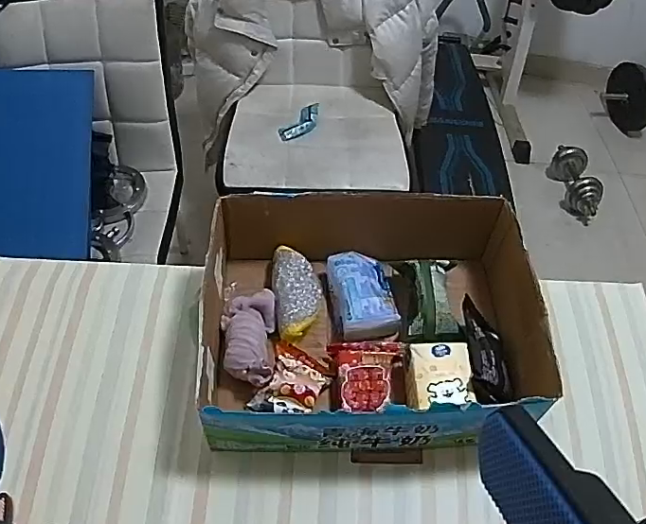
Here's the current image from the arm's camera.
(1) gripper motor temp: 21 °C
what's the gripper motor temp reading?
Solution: 21 °C
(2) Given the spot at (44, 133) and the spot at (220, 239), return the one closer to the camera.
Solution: The spot at (220, 239).
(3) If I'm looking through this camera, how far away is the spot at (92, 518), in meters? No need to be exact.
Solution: 0.49 m.
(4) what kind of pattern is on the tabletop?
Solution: Pale vertical stripes.
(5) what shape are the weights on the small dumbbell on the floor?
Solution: They're round discs.
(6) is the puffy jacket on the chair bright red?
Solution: No, it's light grey/off-white.
